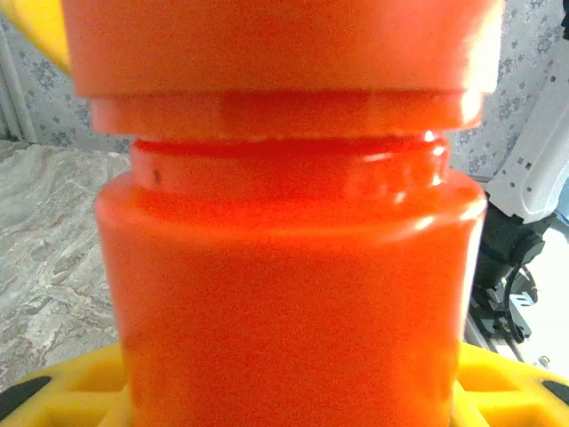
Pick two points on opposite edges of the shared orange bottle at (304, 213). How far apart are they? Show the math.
True span: about 6.0 cm
Edges: (96, 213), (483, 213)
Apparent span = 483 - 96 = 387 px
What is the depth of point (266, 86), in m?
0.044
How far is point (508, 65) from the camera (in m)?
0.639
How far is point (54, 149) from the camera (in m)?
0.592
